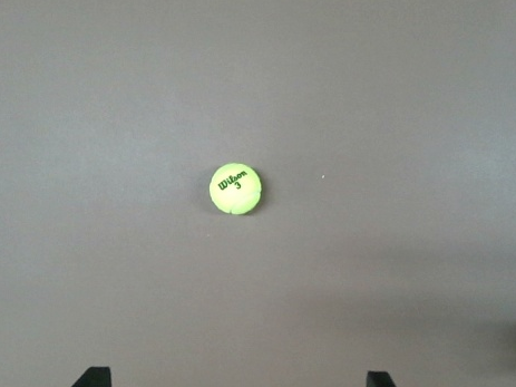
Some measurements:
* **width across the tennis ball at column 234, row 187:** 6.7 cm
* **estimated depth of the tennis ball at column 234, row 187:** 55.9 cm
